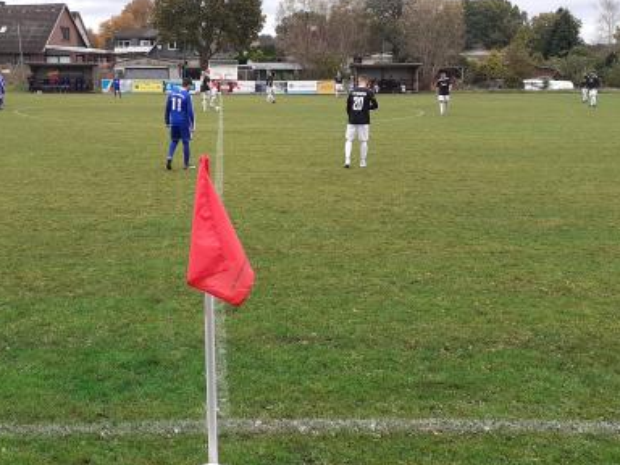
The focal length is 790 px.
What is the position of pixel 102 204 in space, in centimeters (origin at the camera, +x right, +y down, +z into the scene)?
(-316, -43, 1177)

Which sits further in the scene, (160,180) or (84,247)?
(160,180)

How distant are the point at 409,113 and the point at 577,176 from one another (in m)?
20.8

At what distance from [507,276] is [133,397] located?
438 cm

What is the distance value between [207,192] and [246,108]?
3711 cm

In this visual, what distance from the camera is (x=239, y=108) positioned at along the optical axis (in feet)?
132

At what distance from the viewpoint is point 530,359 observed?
5789 millimetres

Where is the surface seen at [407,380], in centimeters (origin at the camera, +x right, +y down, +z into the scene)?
(65, 99, 533)

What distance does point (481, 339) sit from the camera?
6159mm

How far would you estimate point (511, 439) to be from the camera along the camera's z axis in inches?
180

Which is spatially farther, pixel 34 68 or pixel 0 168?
pixel 34 68

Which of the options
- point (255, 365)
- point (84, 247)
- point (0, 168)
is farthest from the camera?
point (0, 168)

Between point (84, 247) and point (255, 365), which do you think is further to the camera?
point (84, 247)

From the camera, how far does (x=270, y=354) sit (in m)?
5.74

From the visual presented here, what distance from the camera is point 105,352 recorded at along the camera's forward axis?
5.67 metres

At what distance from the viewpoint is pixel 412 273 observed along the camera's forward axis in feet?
26.3

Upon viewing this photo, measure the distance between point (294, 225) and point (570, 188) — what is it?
574 cm

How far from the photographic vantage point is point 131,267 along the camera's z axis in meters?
8.12

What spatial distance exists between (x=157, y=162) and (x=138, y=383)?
12402 millimetres

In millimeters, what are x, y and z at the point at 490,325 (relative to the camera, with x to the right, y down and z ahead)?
(1449, 752, 6500)

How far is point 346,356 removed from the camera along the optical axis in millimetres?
5733

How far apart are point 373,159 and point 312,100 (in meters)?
34.8

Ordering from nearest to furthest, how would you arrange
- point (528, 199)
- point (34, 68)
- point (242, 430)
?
1. point (242, 430)
2. point (528, 199)
3. point (34, 68)
